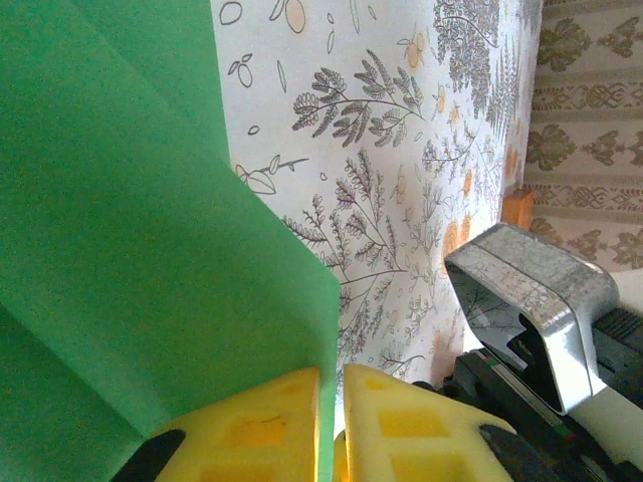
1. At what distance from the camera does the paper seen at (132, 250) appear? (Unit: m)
0.062 m.
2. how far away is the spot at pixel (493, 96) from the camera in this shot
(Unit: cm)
33.4 cm.
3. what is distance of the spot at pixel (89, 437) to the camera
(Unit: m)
0.063 m.
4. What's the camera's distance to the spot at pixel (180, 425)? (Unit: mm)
66 mm.
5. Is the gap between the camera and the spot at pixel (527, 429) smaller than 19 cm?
Yes.
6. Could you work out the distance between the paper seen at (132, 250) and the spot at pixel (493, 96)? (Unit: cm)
34.8 cm.
